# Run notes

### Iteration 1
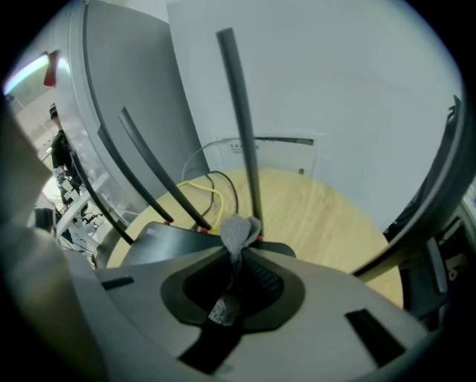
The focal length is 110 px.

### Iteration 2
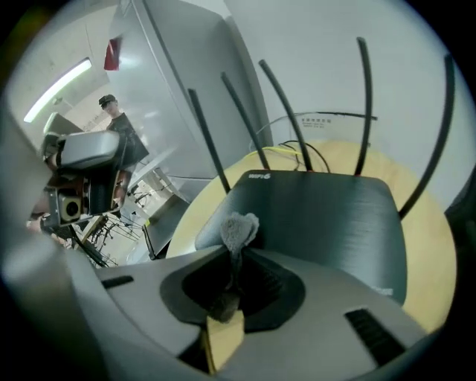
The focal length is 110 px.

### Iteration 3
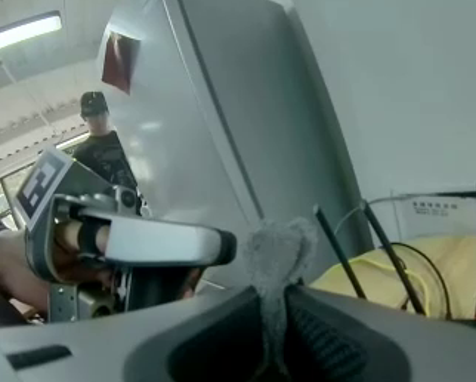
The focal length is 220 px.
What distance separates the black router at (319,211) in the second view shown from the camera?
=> Approximately 116 mm.
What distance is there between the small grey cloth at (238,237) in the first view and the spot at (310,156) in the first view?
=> That's roughly 294 mm.
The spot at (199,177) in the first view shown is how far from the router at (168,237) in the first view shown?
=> They're about 240 mm apart.
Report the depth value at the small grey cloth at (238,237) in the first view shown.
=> About 101 mm.
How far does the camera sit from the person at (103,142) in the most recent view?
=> The camera is 1505 mm from the person at (103,142) in the most recent view.
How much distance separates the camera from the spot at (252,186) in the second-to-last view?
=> Around 188 mm.
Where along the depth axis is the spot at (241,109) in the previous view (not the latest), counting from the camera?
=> Depth: 161 mm.
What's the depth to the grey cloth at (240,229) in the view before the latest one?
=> Around 104 mm.
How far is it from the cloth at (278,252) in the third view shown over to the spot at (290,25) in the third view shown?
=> 924 mm
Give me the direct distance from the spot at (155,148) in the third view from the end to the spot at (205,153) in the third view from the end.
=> 209 mm or so.
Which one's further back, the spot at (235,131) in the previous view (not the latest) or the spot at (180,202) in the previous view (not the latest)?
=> The spot at (180,202) in the previous view (not the latest), by depth.
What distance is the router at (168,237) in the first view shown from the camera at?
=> Depth: 154 mm.
